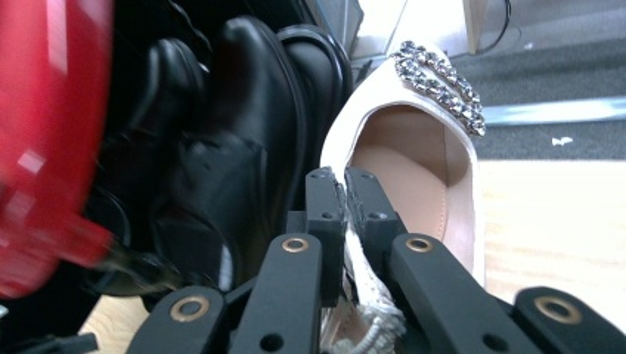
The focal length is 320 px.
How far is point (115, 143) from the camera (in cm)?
30.1
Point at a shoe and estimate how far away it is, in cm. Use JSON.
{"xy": [226, 199], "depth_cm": 23.0}
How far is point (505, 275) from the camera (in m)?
0.311
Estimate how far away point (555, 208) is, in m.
0.323
